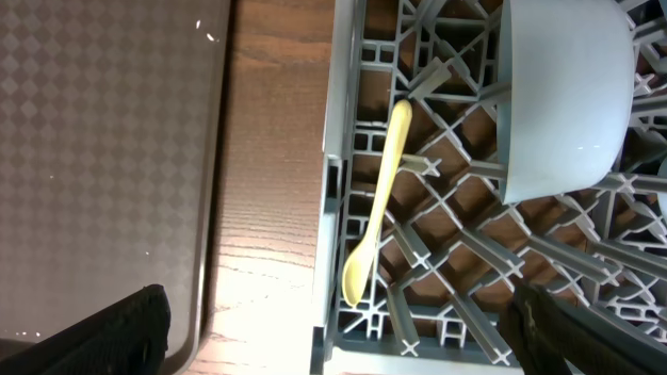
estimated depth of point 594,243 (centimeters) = 26.7
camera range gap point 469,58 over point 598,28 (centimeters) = 11.0
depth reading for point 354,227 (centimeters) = 27.6
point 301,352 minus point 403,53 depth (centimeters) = 4.1
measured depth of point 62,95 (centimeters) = 28.3
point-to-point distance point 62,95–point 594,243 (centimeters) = 44.5
